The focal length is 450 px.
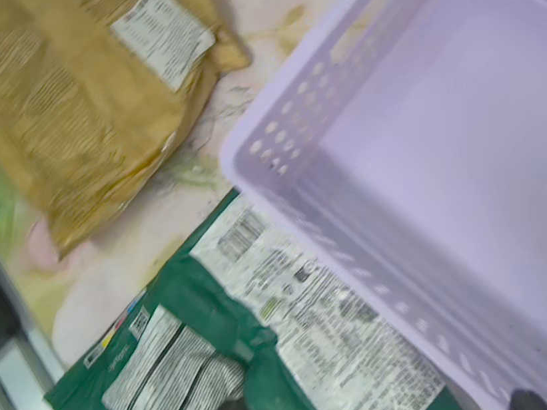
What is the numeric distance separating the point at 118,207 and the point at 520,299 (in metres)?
0.283

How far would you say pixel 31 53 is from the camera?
1.369ft

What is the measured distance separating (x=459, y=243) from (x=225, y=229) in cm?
16.6

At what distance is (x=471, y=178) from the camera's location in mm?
293

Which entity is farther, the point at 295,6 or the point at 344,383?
the point at 295,6

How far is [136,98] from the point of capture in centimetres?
37.5

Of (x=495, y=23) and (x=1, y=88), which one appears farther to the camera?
(x=1, y=88)

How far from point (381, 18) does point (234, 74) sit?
0.133 metres

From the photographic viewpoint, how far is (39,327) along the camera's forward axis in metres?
0.385

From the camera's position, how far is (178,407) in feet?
1.081

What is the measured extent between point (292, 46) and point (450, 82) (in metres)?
0.132

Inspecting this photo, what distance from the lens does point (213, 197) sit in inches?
14.21

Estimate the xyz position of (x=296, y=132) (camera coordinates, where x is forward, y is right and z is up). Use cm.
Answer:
(30.0, 1.7, 4.6)

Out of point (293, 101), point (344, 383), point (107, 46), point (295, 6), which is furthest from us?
point (107, 46)

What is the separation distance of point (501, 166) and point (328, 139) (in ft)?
0.416

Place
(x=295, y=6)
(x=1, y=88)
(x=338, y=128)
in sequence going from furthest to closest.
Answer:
(x=1, y=88), (x=295, y=6), (x=338, y=128)

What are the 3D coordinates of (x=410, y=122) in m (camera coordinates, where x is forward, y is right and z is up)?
(0.314, 0.102, 0.058)

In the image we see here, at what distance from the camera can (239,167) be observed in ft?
0.892

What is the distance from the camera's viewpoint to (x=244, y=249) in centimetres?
33.4

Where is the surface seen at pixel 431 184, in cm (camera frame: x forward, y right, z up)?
(30.2, 11.3, 1.4)

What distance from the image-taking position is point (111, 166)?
14.37 inches

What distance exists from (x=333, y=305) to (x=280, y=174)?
0.091 metres

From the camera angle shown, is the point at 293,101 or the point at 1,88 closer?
the point at 293,101
